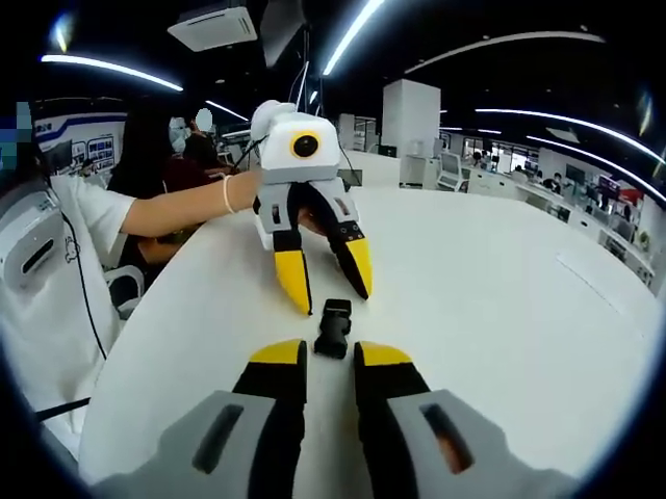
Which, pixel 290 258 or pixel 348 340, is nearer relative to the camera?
pixel 348 340

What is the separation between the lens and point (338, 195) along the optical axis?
0.200 m

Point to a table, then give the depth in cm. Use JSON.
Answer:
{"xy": [489, 303], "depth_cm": 15.9}

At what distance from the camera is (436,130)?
159.37 inches

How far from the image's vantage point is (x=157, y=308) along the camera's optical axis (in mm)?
138

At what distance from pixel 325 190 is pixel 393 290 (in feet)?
0.358

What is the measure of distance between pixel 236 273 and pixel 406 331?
157 mm

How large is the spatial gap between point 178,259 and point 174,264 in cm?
1.2

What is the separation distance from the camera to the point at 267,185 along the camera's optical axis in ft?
0.629

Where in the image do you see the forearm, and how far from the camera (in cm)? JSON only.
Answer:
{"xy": [177, 207], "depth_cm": 26.6}

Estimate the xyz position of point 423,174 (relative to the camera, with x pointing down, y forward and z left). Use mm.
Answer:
(-1502, 4011, -1836)

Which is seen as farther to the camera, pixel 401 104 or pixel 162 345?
pixel 401 104

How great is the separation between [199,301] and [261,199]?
0.105 metres

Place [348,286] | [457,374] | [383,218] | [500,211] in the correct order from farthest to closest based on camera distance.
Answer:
1. [500,211]
2. [383,218]
3. [348,286]
4. [457,374]

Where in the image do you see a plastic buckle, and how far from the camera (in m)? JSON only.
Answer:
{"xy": [333, 327], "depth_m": 0.130}

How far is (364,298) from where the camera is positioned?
168 mm

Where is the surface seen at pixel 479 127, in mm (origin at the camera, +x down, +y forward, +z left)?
(-3008, 3935, -3649)

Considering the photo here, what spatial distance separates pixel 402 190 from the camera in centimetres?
57.2

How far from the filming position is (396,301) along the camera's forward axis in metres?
0.168

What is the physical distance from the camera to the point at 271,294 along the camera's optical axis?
0.171 m
